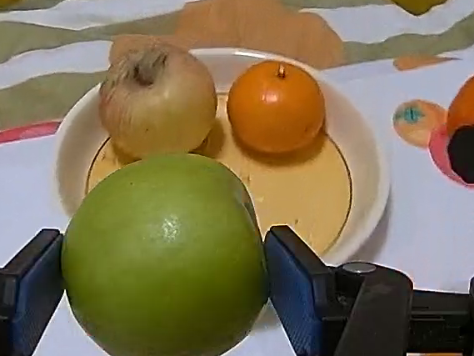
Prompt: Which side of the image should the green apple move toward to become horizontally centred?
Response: right

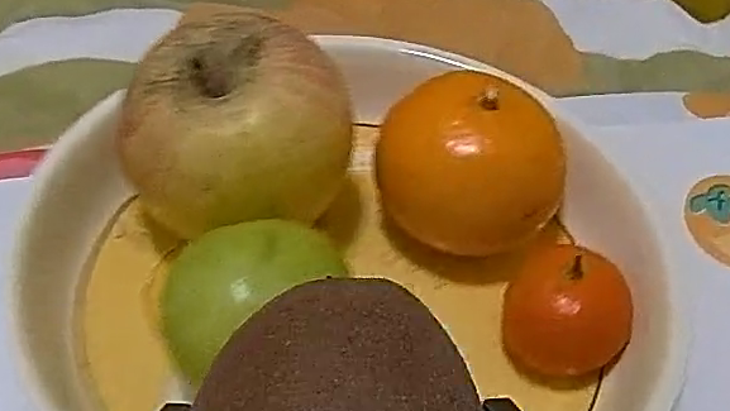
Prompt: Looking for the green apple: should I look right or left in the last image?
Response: left

